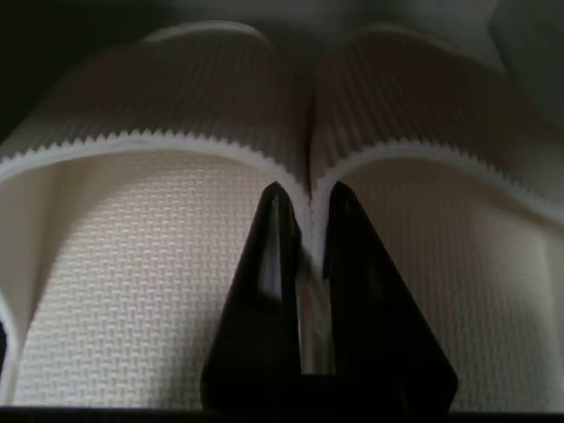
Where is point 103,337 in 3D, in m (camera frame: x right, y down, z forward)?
(-0.053, 0.038, 0.115)

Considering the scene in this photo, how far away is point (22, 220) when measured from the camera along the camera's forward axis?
0.125m

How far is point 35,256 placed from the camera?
0.133 meters

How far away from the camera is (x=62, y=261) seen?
127 millimetres

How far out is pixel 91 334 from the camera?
116 millimetres

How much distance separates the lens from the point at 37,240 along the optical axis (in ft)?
0.438

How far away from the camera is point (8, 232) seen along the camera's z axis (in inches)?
4.78

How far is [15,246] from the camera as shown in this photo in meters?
0.126

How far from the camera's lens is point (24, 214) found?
123 millimetres

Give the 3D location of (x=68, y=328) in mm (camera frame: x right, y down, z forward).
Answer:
(-67, 37, 120)

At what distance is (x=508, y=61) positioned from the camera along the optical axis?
22.7 cm
